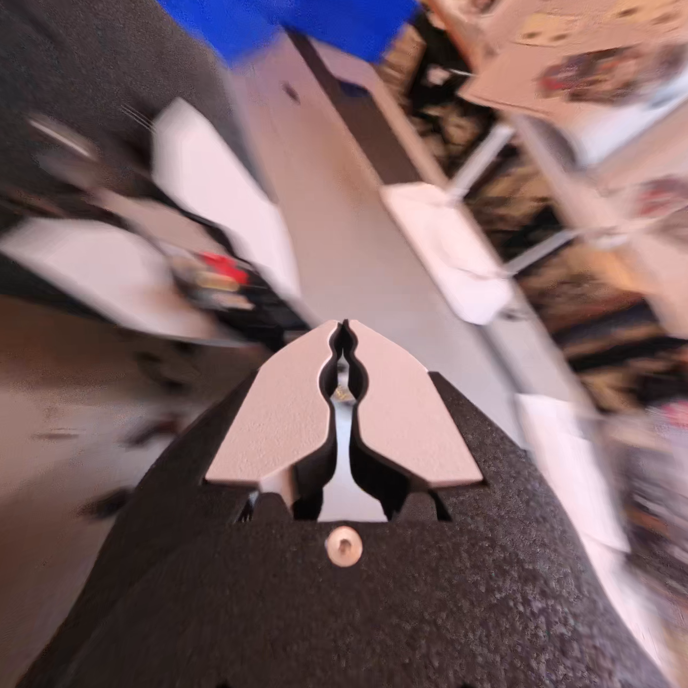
For the spot at pixel column 26, row 117 versus the spot at pixel column 669, row 387, the deeper object is the spot at pixel column 669, row 387.
Of the spot at pixel column 226, row 104 and the spot at pixel column 335, row 168, the one nearer the lens is the spot at pixel column 226, row 104.
Measured from the camera, the closer of the spot at pixel column 80, row 57 and the spot at pixel column 592, row 181 is the spot at pixel column 80, row 57.
The spot at pixel column 94, row 79 appears at a camera distance of eight centimetres.
The Euclidean distance from the spot at pixel column 335, row 168 to the spot at pixel column 26, row 117 measures thirty-three centimetres.
